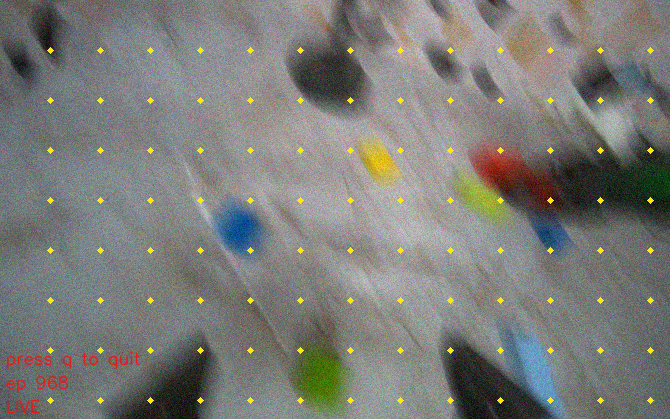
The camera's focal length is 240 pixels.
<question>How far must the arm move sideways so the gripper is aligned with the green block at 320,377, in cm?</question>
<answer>0.6 cm to the left</answer>
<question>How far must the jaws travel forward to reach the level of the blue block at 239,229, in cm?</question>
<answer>12.0 cm</answer>
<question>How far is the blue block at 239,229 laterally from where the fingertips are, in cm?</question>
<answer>7.7 cm to the left</answer>
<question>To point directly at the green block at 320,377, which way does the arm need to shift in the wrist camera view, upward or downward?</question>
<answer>down</answer>
